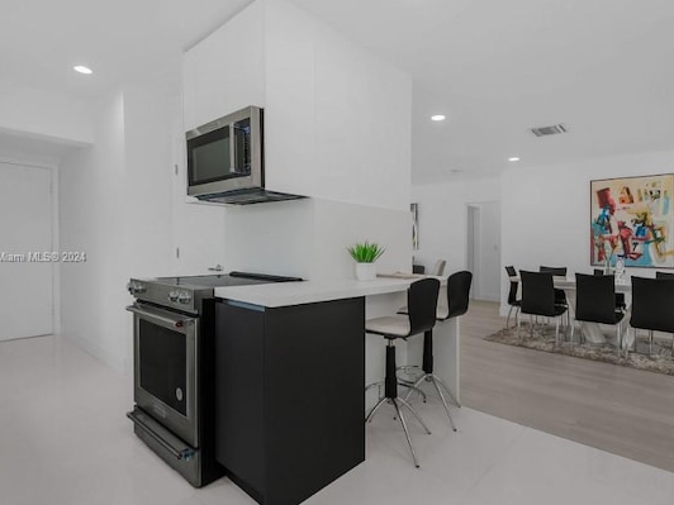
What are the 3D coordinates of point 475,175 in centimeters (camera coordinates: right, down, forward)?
(270, -150, 769)

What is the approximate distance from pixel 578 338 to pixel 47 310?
6865 millimetres

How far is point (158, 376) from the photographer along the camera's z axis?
212 cm

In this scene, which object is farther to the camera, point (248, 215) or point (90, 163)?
point (90, 163)

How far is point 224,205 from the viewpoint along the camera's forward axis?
9.56 ft

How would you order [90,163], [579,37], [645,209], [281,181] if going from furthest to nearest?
[645,209] > [90,163] > [579,37] > [281,181]

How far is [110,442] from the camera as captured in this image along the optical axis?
224 cm

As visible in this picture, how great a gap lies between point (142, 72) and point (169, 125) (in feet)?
2.04

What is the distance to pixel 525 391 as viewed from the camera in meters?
3.23

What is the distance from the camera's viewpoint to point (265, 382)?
160 centimetres

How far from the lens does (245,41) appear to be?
89.5 inches

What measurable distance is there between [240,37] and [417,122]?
266 cm

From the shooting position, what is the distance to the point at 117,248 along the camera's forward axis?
363 centimetres

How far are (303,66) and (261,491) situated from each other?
2254 millimetres

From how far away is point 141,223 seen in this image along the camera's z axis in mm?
3645

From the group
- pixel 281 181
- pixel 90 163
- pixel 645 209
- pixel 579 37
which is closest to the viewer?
pixel 281 181

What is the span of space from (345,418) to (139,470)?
1.09 metres

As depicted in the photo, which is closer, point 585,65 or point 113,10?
point 113,10

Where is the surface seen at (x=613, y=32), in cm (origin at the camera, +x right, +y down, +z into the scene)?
(179, -143, 258)

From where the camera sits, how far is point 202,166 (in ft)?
7.83

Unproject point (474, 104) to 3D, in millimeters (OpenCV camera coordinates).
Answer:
(1356, -1464, 3908)

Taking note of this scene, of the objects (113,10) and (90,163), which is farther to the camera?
(90,163)

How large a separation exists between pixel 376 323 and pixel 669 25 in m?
2.61
